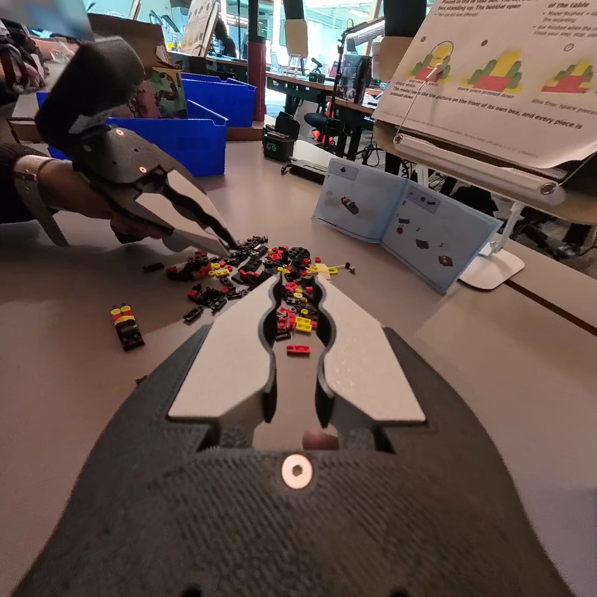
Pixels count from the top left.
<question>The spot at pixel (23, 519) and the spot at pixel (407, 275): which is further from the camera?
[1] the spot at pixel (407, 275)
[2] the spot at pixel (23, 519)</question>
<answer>1</answer>
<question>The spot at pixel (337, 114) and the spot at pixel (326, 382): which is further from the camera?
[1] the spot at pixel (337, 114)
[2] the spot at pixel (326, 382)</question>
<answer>1</answer>
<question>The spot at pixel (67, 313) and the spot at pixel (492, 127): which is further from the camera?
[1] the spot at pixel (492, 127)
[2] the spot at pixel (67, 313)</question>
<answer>1</answer>
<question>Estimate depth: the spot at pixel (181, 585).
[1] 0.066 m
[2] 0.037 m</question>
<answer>2</answer>
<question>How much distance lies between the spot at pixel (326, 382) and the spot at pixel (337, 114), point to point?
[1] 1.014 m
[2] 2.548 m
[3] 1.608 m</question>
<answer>2</answer>
